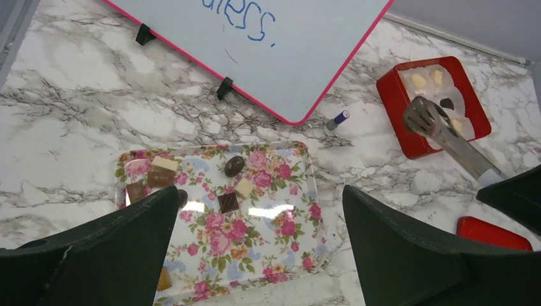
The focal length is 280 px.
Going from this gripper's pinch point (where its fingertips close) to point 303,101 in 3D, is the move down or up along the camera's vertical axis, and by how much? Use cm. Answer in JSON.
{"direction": "up", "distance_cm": 10.6}

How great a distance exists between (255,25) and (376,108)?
0.972ft

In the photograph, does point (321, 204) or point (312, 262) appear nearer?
point (312, 262)

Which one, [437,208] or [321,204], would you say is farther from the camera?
[437,208]

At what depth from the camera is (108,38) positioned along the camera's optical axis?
0.438m

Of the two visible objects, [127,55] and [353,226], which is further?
[127,55]

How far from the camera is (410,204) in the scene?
52.0 cm

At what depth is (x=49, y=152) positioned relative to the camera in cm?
37.3

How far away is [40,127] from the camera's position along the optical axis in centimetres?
37.8

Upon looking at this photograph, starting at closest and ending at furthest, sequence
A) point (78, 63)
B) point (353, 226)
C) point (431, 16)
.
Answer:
point (353, 226) → point (78, 63) → point (431, 16)

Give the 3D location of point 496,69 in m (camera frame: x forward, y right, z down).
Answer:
(0.710, 0.579, -0.227)

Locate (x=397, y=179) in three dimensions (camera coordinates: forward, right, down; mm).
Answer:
(526, 238, 44)

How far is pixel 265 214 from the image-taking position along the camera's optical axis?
1.418 ft

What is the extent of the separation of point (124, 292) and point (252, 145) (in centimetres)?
36.0

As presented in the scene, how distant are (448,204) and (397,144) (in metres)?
0.157

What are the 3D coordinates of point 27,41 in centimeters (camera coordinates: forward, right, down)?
(40.3, -36.1, -17.0)

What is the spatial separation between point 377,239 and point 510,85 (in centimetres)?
86.7

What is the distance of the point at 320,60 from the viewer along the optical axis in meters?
0.405

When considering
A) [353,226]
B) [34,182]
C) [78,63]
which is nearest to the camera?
[353,226]

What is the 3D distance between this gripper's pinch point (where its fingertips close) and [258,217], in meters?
0.289

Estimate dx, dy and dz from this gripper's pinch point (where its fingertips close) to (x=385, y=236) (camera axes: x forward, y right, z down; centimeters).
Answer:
(-5.4, 4.6, 0.9)

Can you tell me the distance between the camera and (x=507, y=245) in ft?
1.830

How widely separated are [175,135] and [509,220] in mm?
694

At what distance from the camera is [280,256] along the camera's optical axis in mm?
422

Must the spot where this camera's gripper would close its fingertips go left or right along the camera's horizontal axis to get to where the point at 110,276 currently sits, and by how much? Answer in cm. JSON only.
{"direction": "left", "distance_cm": 4.4}

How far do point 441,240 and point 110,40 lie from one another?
520mm

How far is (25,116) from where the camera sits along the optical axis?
37.6cm
